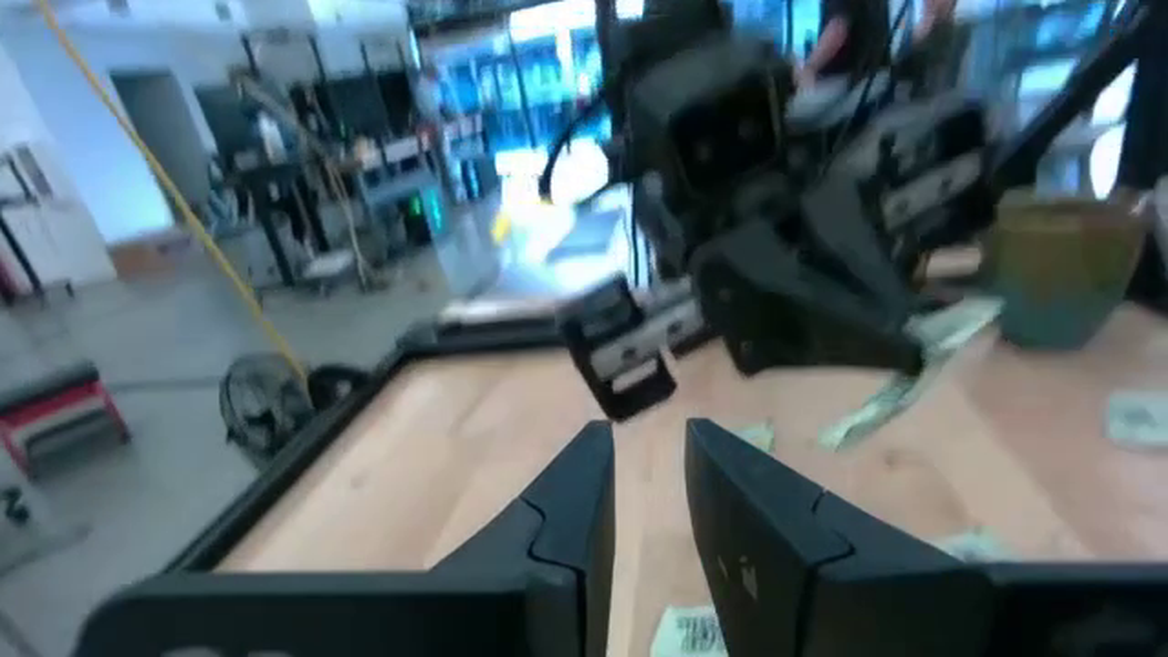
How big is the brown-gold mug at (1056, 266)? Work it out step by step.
True size ≈ 11.9 cm
Edge pixels: (1036, 347), (1073, 198)
Apparent size = √((1073 - 1036)² + (347 - 198)²) = 154 px
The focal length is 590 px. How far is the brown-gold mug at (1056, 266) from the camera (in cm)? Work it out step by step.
Depth = focal length · true size / apparent size = 590 · 11.9 / 154 = 45.6 cm
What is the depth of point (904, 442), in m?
0.40
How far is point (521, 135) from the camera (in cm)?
479.3
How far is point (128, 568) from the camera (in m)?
1.79
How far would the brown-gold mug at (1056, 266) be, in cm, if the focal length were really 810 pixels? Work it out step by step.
Depth = focal length · true size / apparent size = 810 · 11.9 / 154 = 62.6 cm
